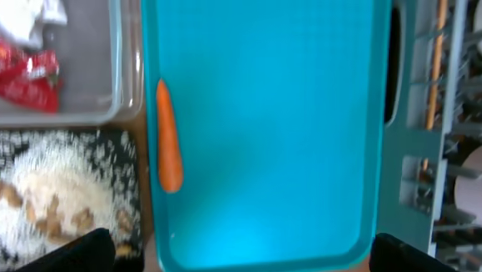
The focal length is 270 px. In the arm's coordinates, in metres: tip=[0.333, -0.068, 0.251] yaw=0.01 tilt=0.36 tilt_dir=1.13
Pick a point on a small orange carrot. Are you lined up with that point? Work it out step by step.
Small orange carrot: at (169, 155)
Going straight down, the gripper lands at: (210, 146)
Error right in the image ≈ -0.048 m
Error up in the image ≈ -0.007 m
Image right, in the arm's axes = (cos(yaw), sin(yaw)) = (cos(0.01), sin(0.01)) = (1.000, 0.010)
Image up, in the arm's axes = (-sin(yaw), cos(yaw)) = (-0.010, 1.000)
Move = error right × image right + error up × image up = -0.048 × (1.000, 0.010) + (-0.007) × (-0.010, 1.000) = (-0.048, -0.007) m
Target = tip + move = (0.333, -0.068) + (-0.048, -0.007) = (0.285, -0.075) m
Distance to move = √((-0.048)² + (-0.007)²) = 0.049 m
Lined up (within 0.02 m)? 0.049 ≥ 0.02, so no
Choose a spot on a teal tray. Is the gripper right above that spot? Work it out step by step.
Teal tray: at (269, 62)
Going straight down, the gripper lands at: (210, 146)
Error right in the image ≈ 0.075 m
Error up in the image ≈ 0.105 m
Image right, in the arm's axes = (cos(yaw), sin(yaw)) = (cos(0.01), sin(0.01)) = (1.000, 0.010)
Image up, in the arm's axes = (-sin(yaw), cos(yaw)) = (-0.010, 1.000)
Move = error right × image right + error up × image up = 0.075 × (1.000, 0.010) + 0.105 × (-0.010, 1.000) = (0.074, 0.106) m
Target = tip + move = (0.333, -0.068) + (0.074, 0.106) = (0.407, 0.038) m
Distance to move = √(0.074² + 0.106²) = 0.129 m
Lined up (within 0.02 m)? 0.129 ≥ 0.02, so no
